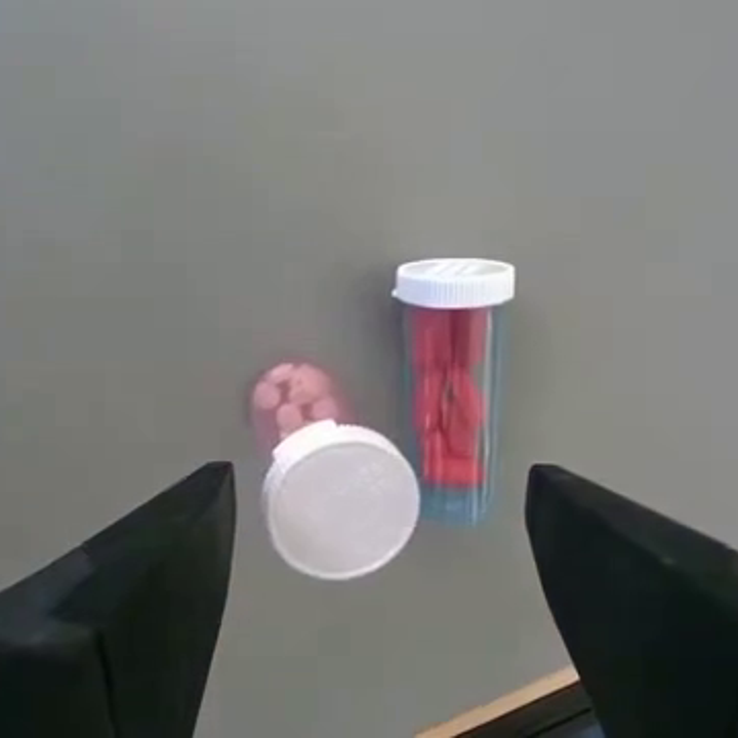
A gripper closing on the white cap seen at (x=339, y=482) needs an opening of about 2.7 centimeters.
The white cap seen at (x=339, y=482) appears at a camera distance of 10.7 centimeters.
